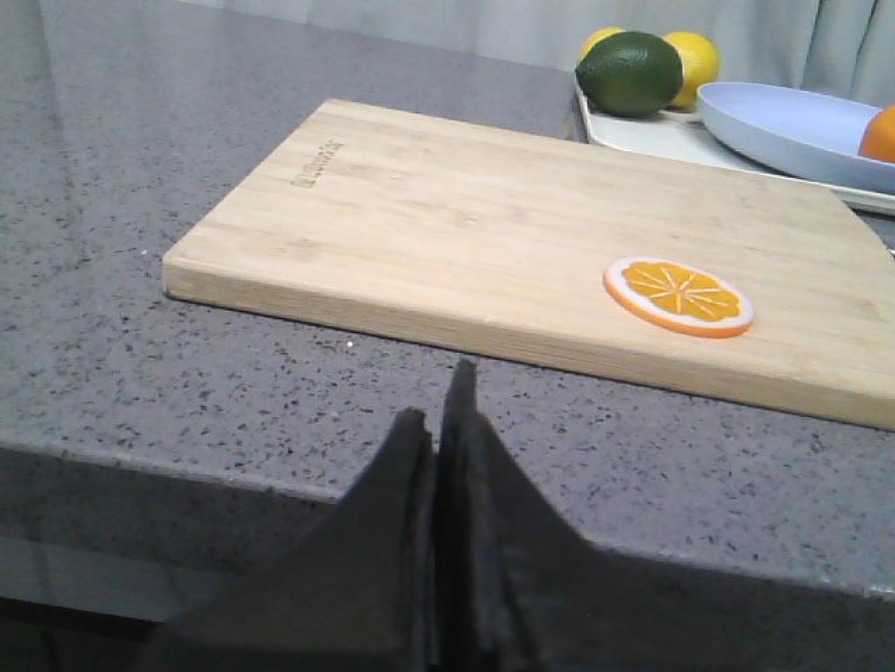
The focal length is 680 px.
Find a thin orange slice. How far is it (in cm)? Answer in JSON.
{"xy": [678, 297], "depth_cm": 27.1}
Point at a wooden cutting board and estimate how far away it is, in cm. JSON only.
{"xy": [414, 227], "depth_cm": 30.0}
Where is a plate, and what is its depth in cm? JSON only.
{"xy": [828, 122], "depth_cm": 62.5}
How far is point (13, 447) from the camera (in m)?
0.184
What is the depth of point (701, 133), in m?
0.581
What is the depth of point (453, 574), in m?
0.092
